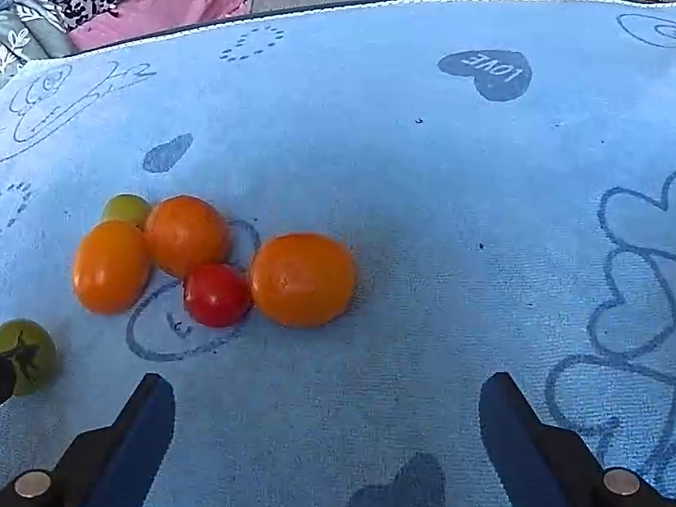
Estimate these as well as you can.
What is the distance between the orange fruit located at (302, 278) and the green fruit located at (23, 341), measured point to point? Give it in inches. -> 4.8
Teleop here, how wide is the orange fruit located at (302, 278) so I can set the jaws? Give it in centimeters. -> 4.0
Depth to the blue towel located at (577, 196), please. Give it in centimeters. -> 21.5
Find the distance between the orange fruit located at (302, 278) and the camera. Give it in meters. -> 0.185
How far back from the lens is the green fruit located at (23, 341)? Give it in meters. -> 0.185
